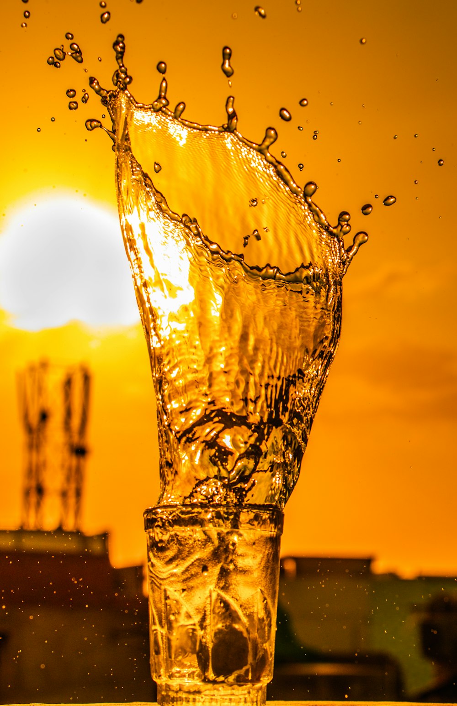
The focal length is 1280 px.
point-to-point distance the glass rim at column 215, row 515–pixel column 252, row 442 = 9 centimeters
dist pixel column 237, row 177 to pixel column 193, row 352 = 15 centimeters
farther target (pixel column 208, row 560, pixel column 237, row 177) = Pixel column 237, row 177
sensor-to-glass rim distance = 57 centimeters
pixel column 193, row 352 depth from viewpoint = 65 centimeters
